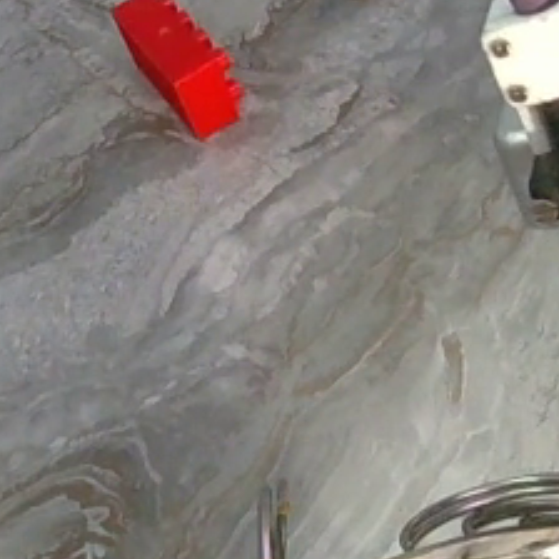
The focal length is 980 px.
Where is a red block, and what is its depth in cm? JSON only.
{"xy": [175, 56], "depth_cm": 37.2}
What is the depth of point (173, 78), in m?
0.365
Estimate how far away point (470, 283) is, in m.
0.313
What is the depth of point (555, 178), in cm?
18.1
